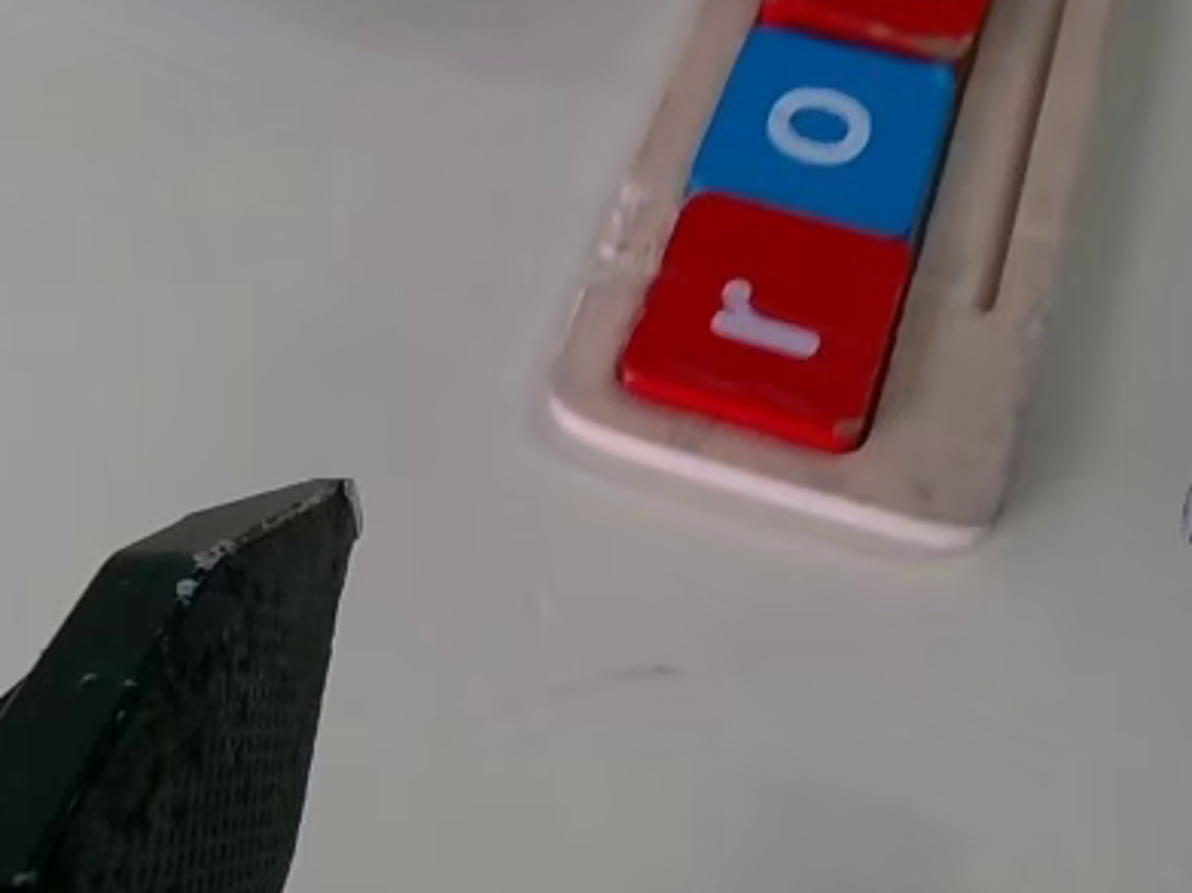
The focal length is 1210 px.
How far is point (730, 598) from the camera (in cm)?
14.7
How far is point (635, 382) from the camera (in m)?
0.15
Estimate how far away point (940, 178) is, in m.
0.17
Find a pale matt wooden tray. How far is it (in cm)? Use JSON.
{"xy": [1031, 190], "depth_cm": 16.7}
